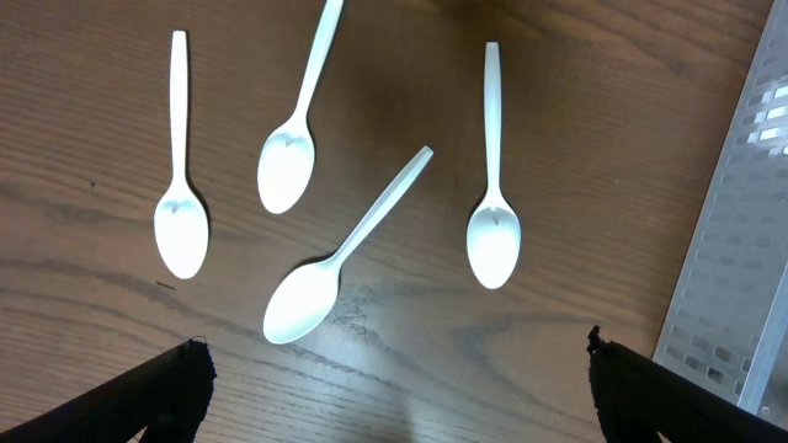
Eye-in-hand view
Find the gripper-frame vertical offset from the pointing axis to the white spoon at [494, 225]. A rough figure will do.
down 5 cm
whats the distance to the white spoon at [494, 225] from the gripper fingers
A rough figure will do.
20 cm
